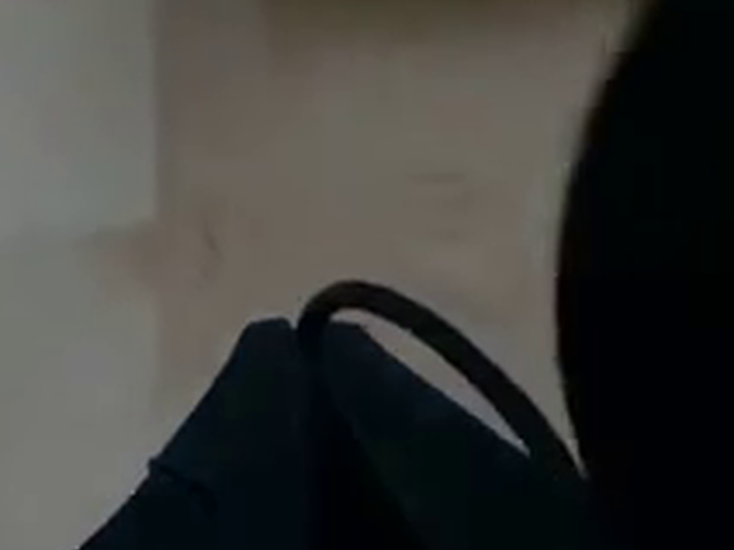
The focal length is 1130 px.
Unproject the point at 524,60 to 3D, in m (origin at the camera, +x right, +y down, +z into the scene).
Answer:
(0.030, -0.042, 0.223)

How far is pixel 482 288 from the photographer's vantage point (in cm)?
20.2

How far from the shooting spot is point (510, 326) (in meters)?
0.199

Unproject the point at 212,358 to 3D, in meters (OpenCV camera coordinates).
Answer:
(-0.027, 0.014, 0.197)

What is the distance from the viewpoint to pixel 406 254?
0.673ft

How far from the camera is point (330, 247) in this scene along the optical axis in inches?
8.11

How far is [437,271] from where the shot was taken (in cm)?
20.4

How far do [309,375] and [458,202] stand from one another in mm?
120

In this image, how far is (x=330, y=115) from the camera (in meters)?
0.218

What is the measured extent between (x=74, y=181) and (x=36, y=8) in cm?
4.5

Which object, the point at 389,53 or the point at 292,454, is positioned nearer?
the point at 292,454

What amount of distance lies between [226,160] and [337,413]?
0.134 metres

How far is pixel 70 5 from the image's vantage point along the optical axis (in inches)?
9.09

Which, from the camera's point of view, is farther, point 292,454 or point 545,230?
point 545,230

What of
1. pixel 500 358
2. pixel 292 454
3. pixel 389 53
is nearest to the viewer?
pixel 292 454

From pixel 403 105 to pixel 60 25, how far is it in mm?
74

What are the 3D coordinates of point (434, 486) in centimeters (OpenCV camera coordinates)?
(0.4, 1.3, 7.4)

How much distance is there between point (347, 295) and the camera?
7.95 inches

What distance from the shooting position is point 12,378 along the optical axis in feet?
0.640

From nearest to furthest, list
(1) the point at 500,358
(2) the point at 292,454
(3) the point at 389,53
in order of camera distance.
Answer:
(2) the point at 292,454 < (1) the point at 500,358 < (3) the point at 389,53

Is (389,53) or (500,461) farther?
(389,53)

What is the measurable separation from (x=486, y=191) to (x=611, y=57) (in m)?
0.039

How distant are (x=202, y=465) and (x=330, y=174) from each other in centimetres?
14.1
